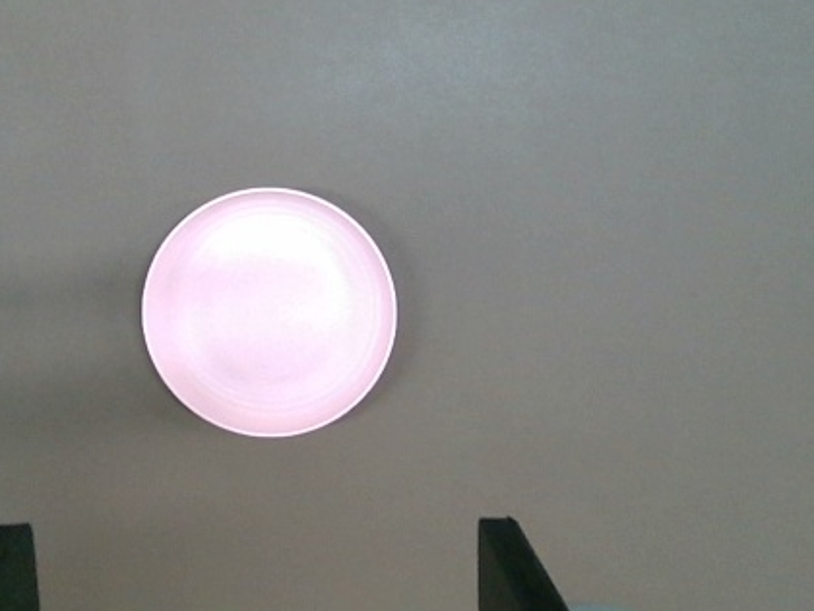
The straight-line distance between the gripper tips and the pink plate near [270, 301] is 429 millimetres.
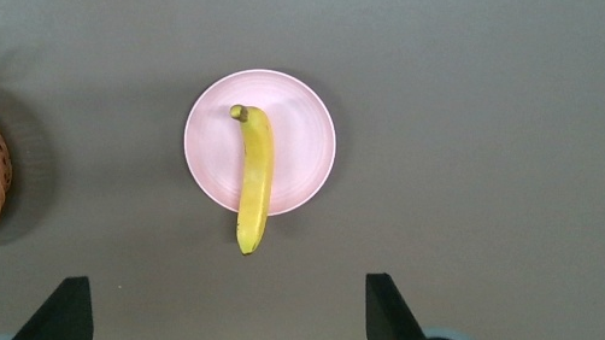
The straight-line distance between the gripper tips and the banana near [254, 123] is 399 millimetres.
